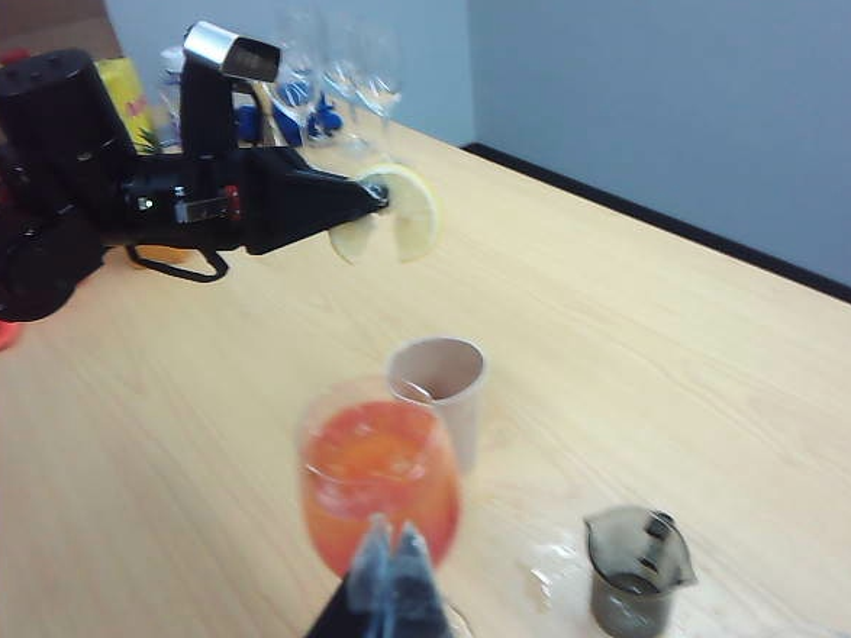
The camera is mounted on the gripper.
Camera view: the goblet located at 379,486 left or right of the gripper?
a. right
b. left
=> b
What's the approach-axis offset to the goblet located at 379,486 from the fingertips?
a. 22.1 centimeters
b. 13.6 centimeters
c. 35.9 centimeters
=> b
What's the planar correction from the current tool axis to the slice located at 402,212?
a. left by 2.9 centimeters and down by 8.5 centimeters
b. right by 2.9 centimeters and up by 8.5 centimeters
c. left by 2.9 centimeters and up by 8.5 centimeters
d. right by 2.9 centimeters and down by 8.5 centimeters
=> a
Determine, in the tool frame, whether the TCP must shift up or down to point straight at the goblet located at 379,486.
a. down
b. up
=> a
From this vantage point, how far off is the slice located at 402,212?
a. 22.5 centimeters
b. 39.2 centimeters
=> b
